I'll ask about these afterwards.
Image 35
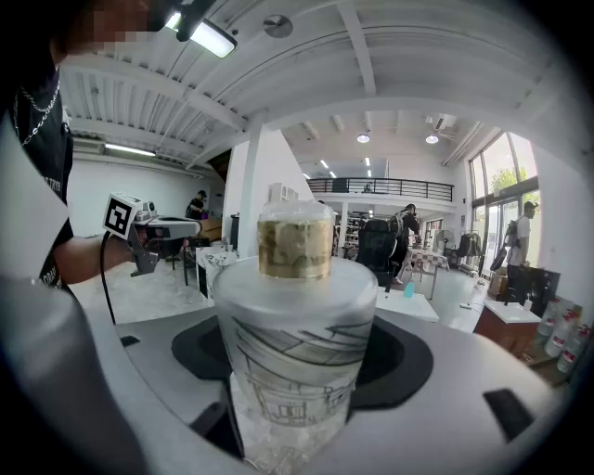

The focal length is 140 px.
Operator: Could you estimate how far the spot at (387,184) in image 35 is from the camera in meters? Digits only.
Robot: 6.10
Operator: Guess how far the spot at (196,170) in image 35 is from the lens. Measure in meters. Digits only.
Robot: 3.60
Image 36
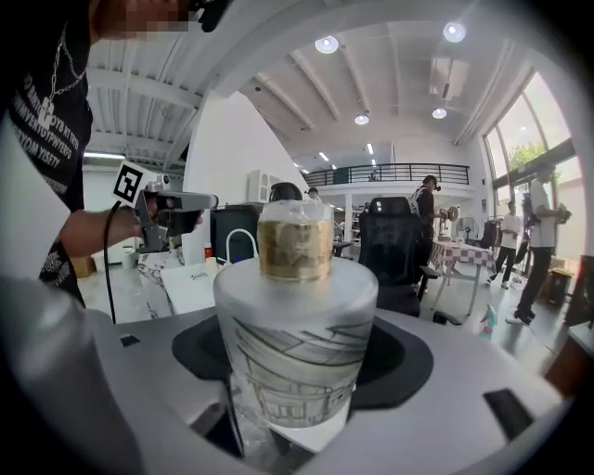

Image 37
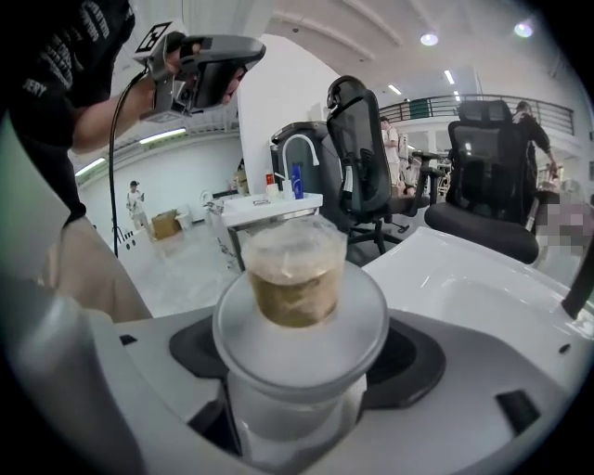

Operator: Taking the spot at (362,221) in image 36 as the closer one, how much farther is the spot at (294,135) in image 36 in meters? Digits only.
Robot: 5.76
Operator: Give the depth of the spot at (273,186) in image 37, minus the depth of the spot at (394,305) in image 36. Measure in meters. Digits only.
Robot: 0.44
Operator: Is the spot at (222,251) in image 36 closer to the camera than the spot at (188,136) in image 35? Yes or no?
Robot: Yes.
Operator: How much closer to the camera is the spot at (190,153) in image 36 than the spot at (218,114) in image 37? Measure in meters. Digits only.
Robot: 1.58
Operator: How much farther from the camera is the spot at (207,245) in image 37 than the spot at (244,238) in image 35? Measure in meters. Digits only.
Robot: 0.60
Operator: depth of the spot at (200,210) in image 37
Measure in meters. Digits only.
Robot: 4.16
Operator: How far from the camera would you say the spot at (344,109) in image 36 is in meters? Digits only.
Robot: 4.91
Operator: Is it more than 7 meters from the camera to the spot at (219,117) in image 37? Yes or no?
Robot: No.
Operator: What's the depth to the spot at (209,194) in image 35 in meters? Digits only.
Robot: 4.64
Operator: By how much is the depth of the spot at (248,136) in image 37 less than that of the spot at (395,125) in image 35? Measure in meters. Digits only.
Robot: 3.51
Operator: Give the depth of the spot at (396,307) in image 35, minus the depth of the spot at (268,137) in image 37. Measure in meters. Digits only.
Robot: -0.38
